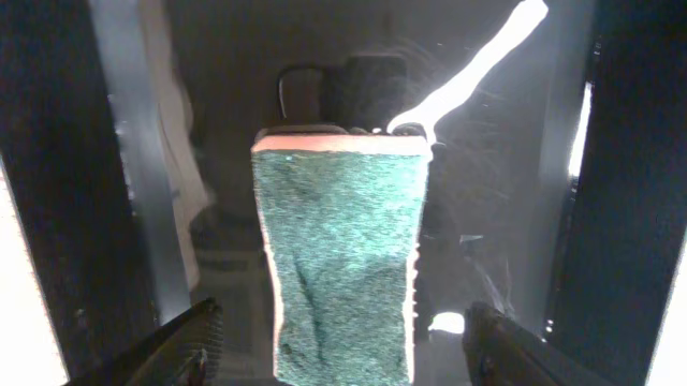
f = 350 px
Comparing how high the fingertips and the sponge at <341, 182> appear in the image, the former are lower.
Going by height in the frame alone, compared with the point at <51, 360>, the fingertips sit higher.
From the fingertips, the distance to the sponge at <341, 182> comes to 38 mm.
